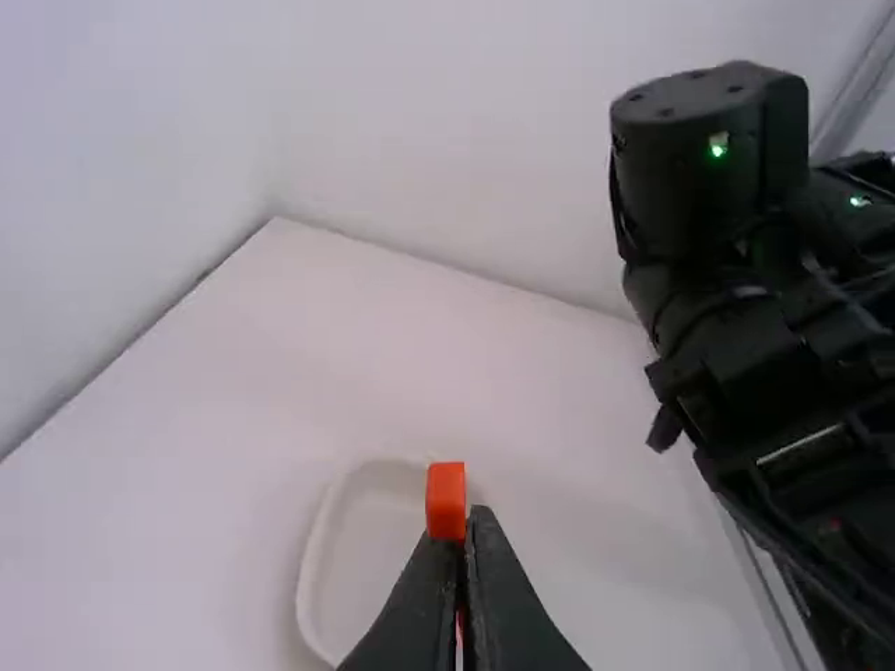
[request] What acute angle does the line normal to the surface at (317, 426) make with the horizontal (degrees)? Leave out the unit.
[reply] 90
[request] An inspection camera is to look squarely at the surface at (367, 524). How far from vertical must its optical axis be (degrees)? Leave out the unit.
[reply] 4
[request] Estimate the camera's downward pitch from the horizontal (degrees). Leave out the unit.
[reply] 31
